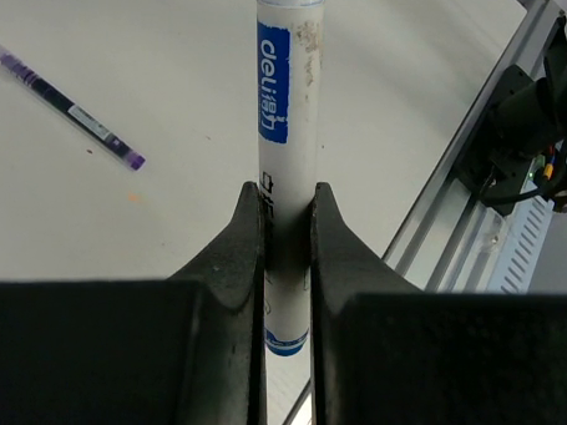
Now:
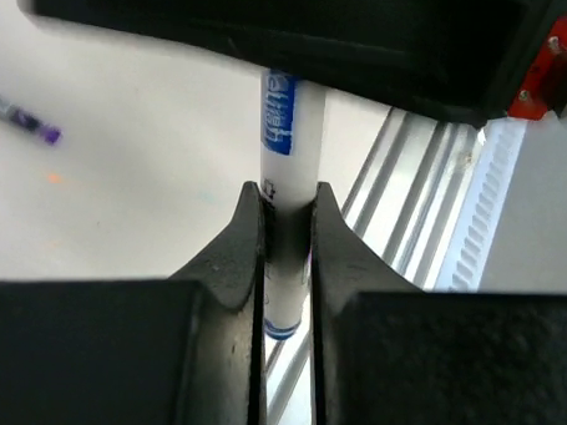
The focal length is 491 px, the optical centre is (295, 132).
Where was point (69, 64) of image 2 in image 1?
[158, 107]
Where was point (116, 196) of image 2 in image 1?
[184, 221]
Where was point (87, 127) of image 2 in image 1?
[167, 160]
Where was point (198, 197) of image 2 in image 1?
hidden
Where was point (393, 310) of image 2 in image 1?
on the gripper
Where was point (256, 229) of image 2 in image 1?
on the gripper
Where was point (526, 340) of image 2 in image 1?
on the gripper
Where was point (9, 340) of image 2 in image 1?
on the gripper
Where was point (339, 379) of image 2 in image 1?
on the gripper
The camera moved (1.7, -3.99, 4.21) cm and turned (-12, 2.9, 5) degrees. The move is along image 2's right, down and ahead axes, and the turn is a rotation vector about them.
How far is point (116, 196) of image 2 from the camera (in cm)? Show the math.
In image 1: (184, 221)
Lens distortion: small
Corrected for the turn = (184, 221) rotated by (12, -2.9, -5) degrees = (163, 128)
Shift in y = 128 - 196 = -68 px
Pixels from centre = 128 - 132 = -4 px
Depth = (focal length * move down - pixels from centre * move ahead) / shift = (491 * (-3.99) - (-4) * 4.21) / (-68) = (-1959.09 - (-16.84)) / (-68) = -1942.25 / (-68) = 28.6 cm
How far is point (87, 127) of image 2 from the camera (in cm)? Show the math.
In image 1: (167, 160)
Lens distortion: small
Corrected for the turn = (167, 160) rotated by (12, -2.9, -5) degrees = (137, 69)
Shift in y = 69 - 127 = -58 px
Pixels from centre = 69 - 132 = -63 px
Depth = (focal length * move down - pixels from centre * move ahead) / shift = (491 * (-3.99) - (-63) * 4.21) / (-58) = (-1959.09 - (-265.23)) / (-58) = -1693.86 / (-58) = 29.2 cm
